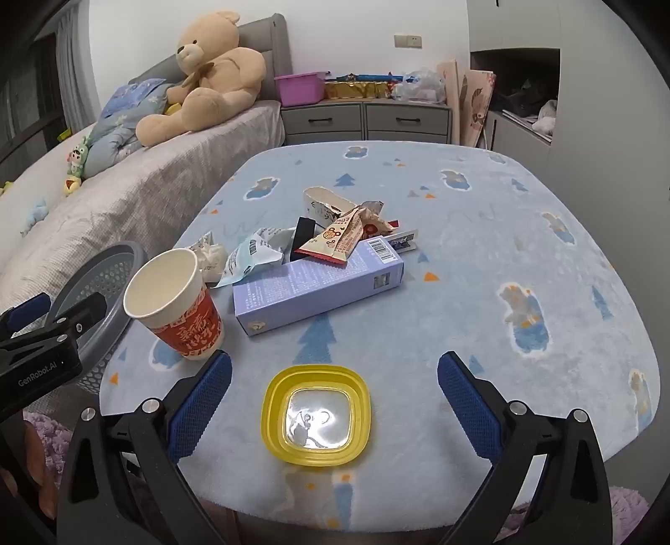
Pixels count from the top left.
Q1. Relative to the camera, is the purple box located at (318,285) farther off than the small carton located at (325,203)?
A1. No.

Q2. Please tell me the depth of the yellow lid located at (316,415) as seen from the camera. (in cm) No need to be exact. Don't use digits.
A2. Sixteen centimetres.

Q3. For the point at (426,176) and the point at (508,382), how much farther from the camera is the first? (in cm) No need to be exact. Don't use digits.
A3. Twenty-five centimetres.

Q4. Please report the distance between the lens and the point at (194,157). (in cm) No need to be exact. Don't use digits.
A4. Sixty-six centimetres.

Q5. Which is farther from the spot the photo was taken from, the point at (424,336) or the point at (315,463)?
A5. The point at (424,336).

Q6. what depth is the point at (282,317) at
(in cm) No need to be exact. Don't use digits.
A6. Twenty-one centimetres.

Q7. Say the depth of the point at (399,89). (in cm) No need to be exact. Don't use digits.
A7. One hundred nine centimetres.

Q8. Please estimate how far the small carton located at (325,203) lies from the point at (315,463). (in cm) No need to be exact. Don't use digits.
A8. Twenty-six centimetres.

